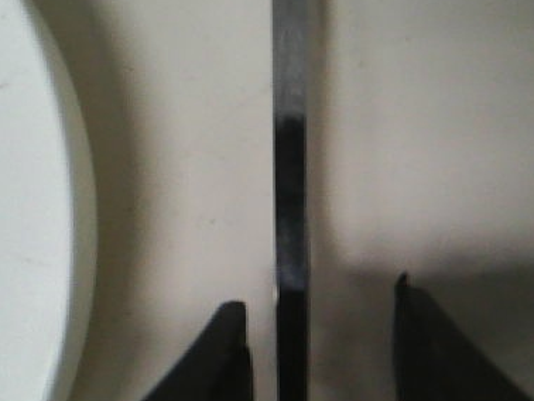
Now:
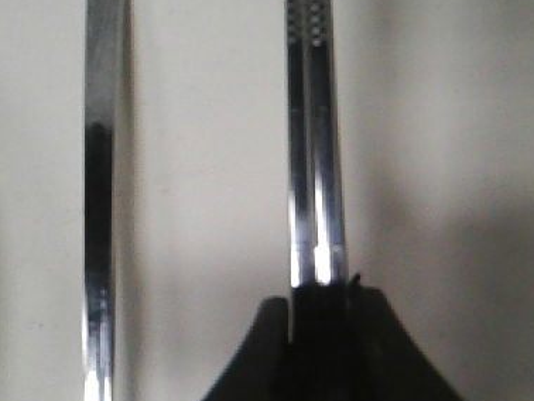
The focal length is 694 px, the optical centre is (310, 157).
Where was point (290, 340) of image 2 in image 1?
on the gripper
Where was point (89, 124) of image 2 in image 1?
out of view
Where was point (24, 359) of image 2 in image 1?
[193, 260]
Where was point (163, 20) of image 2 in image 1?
out of view
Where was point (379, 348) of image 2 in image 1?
on the gripper
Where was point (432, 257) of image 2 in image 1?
out of view
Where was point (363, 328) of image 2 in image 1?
on the gripper
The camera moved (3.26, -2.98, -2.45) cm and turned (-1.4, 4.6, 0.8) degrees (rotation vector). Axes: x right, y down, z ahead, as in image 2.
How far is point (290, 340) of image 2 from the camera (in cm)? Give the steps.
Match in image 1: it moves with the camera, so can't triangulate
Depth by eye ≈ 9.7 cm
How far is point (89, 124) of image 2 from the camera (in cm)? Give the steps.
Match in image 1: out of view, so can't triangulate
Depth by eye ≈ 16.3 cm
